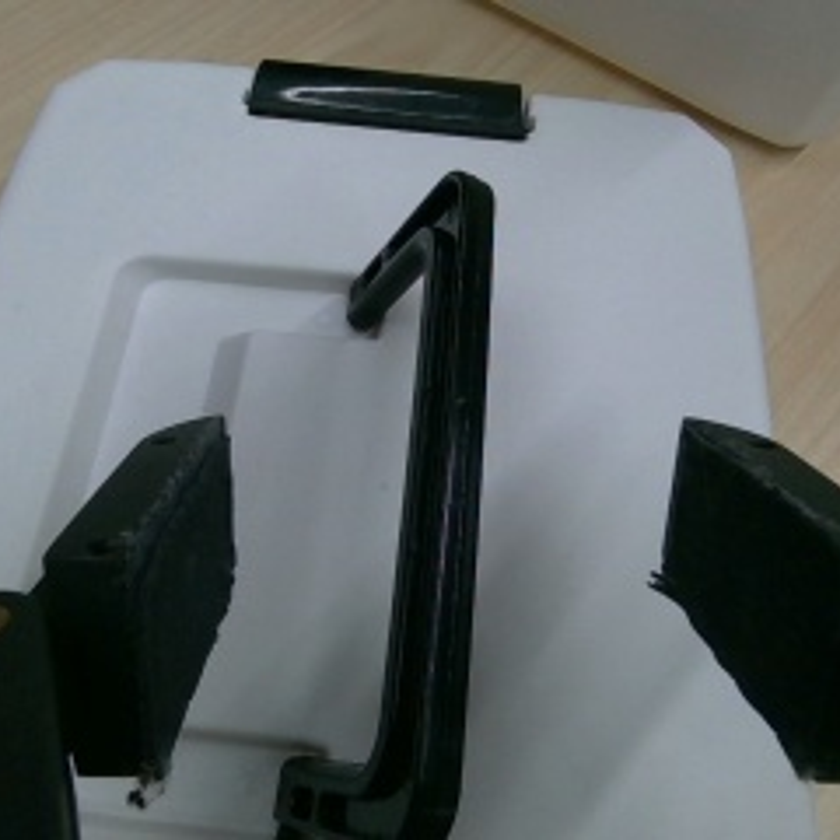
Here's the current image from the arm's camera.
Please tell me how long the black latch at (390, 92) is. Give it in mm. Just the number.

68

